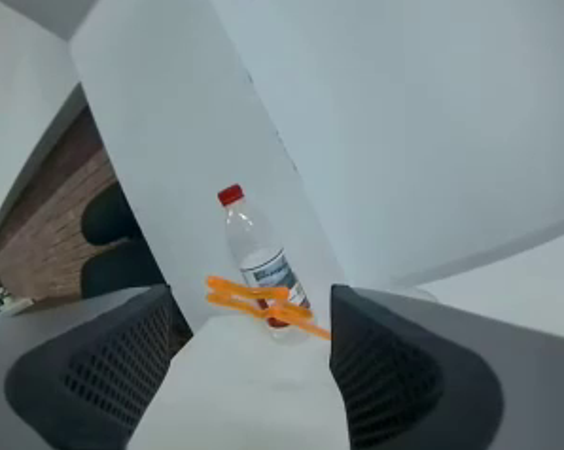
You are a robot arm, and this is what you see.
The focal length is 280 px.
### Say the depth of the surface at 264,263. In centimeters, please. Just the number.
33.8

### Am I right that the surface at 239,210 is closer to the camera than the surface at 63,333, or not? (Y/N)
N

### For this photo, is the surface at 494,112 or the surface at 167,343 closer to the camera?
surface at 167,343

### For this image, determine the depth of the surface at 0,176. In centimeters, please. Just the number.
105.1

### Between the surface at 264,263 and the surface at 63,333, what's the distance? In centimeters, please. Just the number.
27.9

### Please compute the straight-line distance between the surface at 0,176 and the surface at 67,290. In centimeters, please. Just the number.
71.1

### Estimate how far from the lens the surface at 67,290 is. In centimeters, please. Just the number.
137.3

